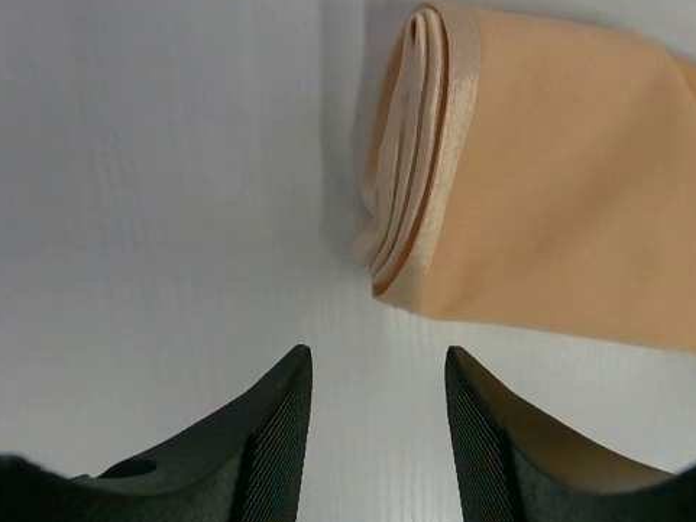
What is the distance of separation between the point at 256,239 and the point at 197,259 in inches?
0.78

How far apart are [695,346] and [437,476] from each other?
0.348 feet

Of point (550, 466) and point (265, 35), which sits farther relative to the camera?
point (265, 35)

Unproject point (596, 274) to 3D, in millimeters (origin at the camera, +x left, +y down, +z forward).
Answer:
(-79, 4, 174)

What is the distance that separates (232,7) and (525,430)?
0.138 meters

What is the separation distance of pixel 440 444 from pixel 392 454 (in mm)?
19

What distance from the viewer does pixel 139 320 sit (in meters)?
0.189

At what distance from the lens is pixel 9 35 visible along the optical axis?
0.163 meters

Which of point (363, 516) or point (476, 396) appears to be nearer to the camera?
point (476, 396)

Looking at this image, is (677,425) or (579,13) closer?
(579,13)

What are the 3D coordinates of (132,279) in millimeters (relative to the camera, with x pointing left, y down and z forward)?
(68, 6, 185)

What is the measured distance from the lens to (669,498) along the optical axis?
39 millimetres

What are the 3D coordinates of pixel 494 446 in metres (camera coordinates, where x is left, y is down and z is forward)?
(-0.023, 0.029, 0.085)

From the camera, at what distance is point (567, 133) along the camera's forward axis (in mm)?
161

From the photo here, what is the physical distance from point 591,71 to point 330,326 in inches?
4.42

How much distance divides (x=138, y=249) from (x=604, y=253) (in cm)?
14.6

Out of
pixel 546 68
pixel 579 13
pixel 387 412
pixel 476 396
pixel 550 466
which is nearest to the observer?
pixel 550 466

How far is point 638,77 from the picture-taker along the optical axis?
0.160 meters

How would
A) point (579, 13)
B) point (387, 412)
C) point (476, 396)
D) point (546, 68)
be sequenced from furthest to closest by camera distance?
point (387, 412)
point (579, 13)
point (546, 68)
point (476, 396)

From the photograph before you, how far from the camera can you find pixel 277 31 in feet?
0.549

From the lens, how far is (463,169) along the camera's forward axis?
5.91 inches

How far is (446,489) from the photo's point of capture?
220mm

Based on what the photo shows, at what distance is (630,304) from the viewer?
0.179m
